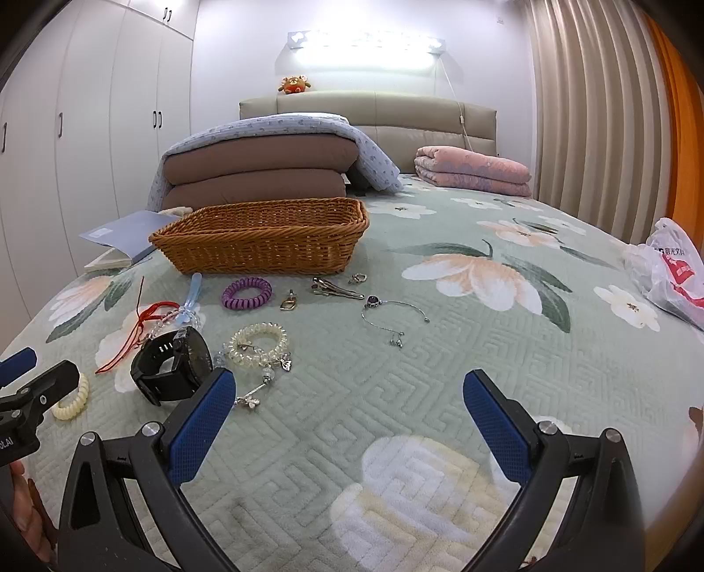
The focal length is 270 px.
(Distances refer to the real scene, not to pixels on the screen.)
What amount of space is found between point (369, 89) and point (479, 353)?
6.878 feet

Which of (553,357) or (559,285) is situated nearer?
(553,357)

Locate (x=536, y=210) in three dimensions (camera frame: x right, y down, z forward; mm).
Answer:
(769, -345, 892)

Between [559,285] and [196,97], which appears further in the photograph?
[196,97]

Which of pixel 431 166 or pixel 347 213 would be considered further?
pixel 431 166

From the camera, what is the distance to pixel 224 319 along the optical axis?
241 mm

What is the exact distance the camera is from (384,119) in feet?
5.12

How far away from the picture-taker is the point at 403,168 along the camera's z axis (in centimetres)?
169.3

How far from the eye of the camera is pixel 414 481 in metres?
0.11

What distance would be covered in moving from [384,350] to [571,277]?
348 mm

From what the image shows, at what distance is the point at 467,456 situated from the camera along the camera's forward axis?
122 millimetres

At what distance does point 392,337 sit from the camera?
0.22 meters

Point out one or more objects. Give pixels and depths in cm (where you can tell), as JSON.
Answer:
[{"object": "pearl bracelet", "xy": [260, 339]}, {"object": "thin silver chain", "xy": [392, 315]}, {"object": "black watch", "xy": [170, 365]}, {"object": "wicker basket", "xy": [264, 238], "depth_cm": 27.1}, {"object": "purple coil tie", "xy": [247, 293]}, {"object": "cream coil tie", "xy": [73, 398]}]

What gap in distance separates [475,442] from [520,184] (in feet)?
5.14

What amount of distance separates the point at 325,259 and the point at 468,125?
195.2 centimetres

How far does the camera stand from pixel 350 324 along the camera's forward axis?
0.769 ft

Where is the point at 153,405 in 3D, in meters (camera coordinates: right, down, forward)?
(-0.141, 0.080, 0.143)

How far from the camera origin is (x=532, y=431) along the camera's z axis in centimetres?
6.0
